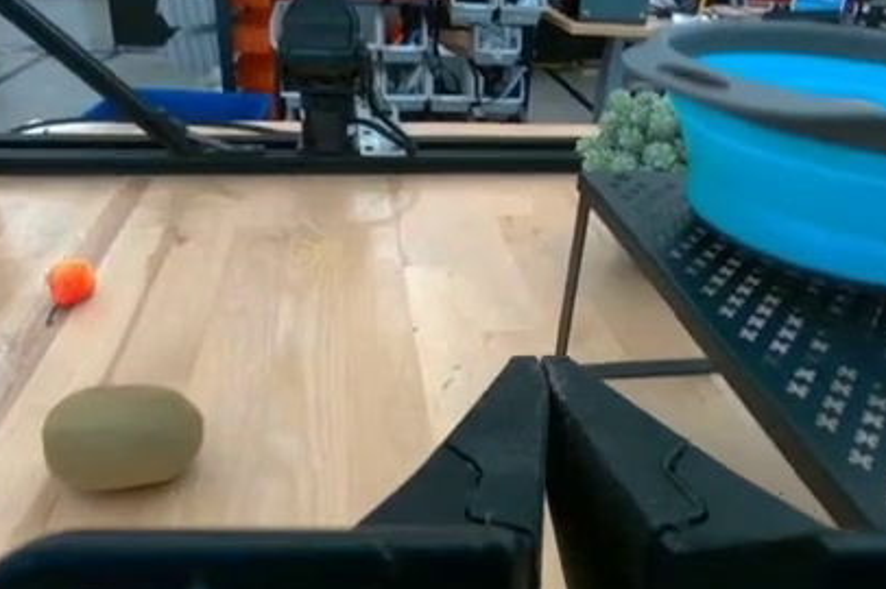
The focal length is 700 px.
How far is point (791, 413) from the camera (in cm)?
21.4
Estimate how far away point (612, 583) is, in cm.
6.9
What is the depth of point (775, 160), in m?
0.258
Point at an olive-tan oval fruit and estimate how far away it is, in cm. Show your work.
Location: (123, 430)
Opposite edges: (119, 387), (125, 488)
Size in the image = √((125 - 119)² + (488 - 387)²) = 101 px
Actual size ≈ 4.8 cm
Distance from the camera = focal length · actual size / size in the image = 700 · 4.8 / 101 = 33.3 cm
